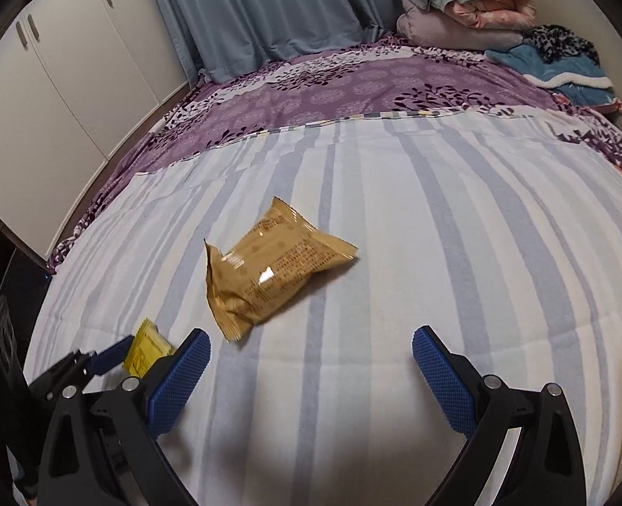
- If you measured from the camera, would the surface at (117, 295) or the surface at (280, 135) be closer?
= surface at (117, 295)
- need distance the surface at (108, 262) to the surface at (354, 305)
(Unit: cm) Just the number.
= 38.7
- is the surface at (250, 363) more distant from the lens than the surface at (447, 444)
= Yes.
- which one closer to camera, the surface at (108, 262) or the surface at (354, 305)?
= surface at (354, 305)
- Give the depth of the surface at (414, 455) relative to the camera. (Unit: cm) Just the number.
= 9.4
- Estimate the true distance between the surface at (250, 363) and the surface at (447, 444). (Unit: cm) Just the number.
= 13.4
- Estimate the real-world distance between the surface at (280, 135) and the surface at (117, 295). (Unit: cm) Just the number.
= 43.2
